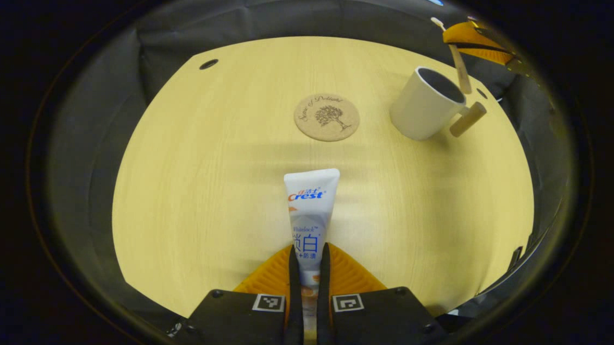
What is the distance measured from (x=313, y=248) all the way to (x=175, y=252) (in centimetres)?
22.9

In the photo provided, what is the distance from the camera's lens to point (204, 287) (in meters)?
0.162

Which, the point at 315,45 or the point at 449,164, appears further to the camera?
the point at 315,45

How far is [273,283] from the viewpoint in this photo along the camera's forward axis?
0.082 meters

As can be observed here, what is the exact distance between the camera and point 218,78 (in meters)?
0.304

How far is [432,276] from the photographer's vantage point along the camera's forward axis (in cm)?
16.1

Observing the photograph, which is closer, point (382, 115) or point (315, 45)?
point (382, 115)

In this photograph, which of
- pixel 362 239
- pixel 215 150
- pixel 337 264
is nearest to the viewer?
pixel 337 264

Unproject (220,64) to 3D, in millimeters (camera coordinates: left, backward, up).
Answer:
(229, -331, 326)

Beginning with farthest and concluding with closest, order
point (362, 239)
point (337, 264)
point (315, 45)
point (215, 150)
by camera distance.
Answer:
point (315, 45)
point (215, 150)
point (362, 239)
point (337, 264)

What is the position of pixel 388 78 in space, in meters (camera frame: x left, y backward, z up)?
(-0.172, -0.292, 0.230)

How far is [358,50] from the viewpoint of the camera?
1.116 feet

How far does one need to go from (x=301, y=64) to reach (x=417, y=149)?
30.0cm

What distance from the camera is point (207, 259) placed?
0.592 ft

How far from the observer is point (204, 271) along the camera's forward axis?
0.173 meters

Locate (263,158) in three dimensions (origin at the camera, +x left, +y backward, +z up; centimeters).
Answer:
(5.9, -23.0, 2.2)

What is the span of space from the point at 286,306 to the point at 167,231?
0.248m

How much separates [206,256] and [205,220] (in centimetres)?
5.9

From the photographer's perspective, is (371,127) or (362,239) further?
(371,127)

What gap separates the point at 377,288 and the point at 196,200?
9.56 inches

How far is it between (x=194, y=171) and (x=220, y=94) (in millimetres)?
182

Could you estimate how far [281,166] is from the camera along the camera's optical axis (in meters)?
0.225

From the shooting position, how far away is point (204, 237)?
0.628ft
